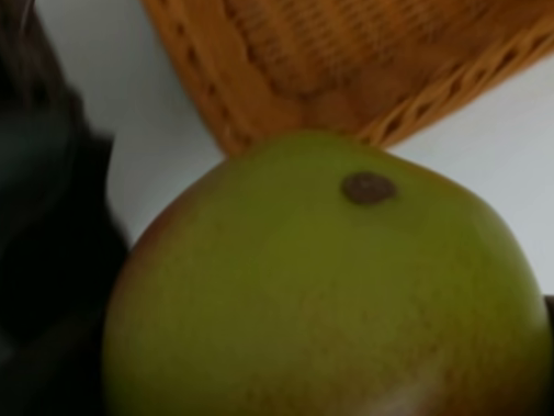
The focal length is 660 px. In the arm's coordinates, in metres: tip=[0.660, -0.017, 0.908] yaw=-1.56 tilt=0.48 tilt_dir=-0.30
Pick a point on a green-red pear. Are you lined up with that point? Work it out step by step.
Green-red pear: pixel (321, 296)
Spot straight below the gripper: (325, 319)
Error right in the picture ≈ -0.008 m
Error up in the picture ≈ 0.010 m
Picture right, in the arm's axes = (cos(yaw), sin(yaw)) = (cos(-1.56), sin(-1.56)) = (0.011, -1.000)
Picture up, in the arm's axes = (-sin(yaw), cos(yaw)) = (1.000, 0.011)
Move = error right × picture right + error up × picture up = -0.008 × (0.011, -1.000) + 0.010 × (1.000, 0.011) = (0.010, 0.008) m
New position = tip + move = (0.660, -0.017) + (0.010, 0.008) = (0.670, -0.009) m
Distance to move = √(0.010² + 0.008²) = 0.013 m
Lined up (within 0.02 m)? 0.013 < 0.02, so yes
